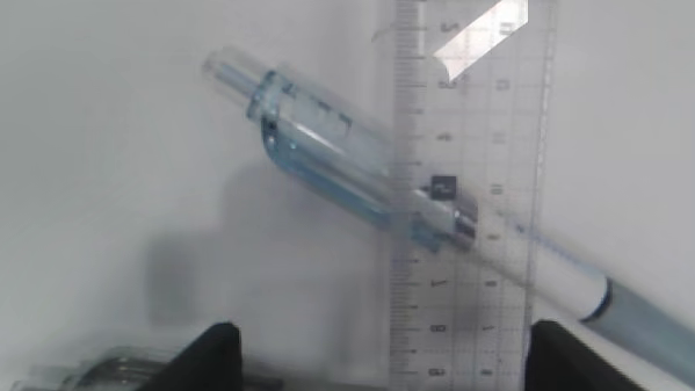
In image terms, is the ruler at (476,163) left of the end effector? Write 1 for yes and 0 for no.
0
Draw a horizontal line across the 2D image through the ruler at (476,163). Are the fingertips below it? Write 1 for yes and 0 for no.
1
